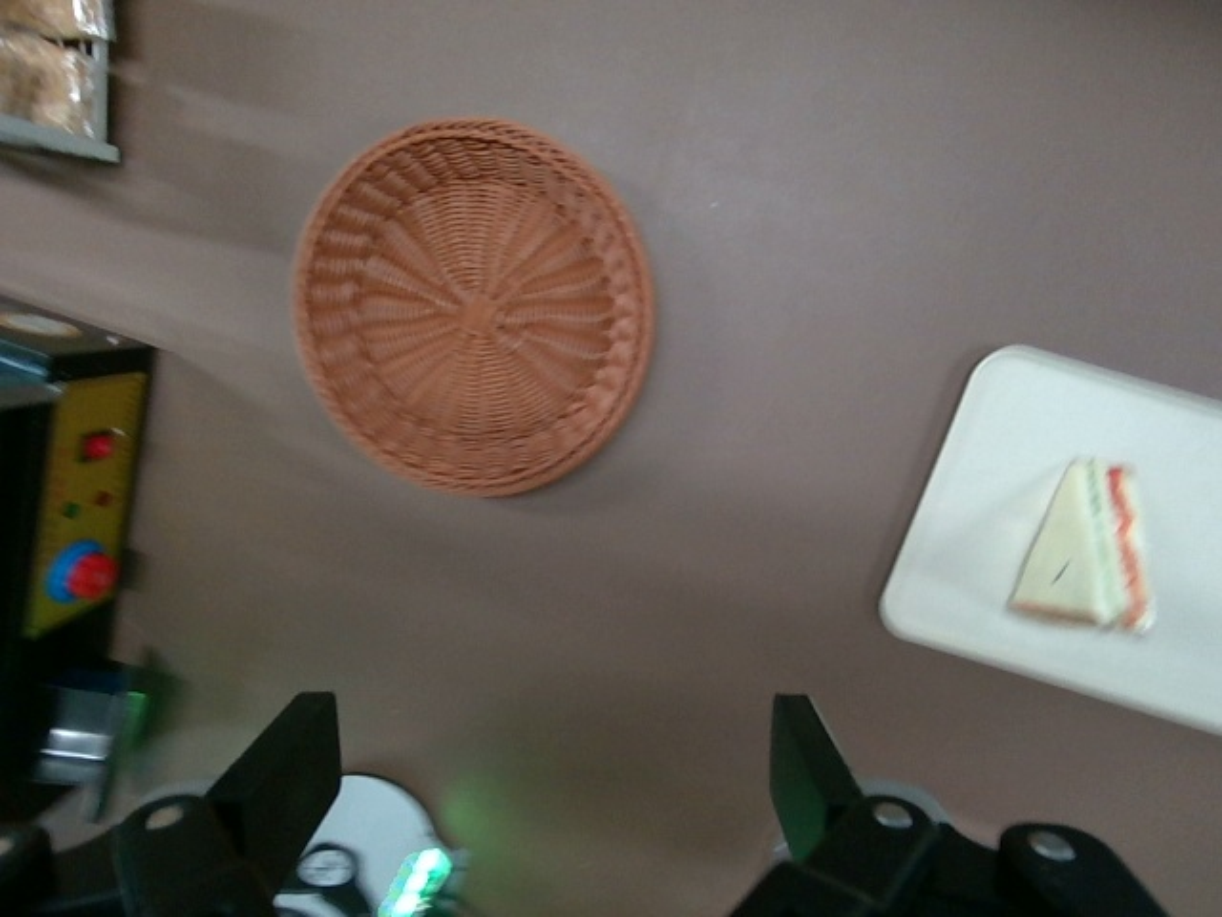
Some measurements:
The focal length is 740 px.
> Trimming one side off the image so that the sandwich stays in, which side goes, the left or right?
left
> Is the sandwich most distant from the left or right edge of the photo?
left
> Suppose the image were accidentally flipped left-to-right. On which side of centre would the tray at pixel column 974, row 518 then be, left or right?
left
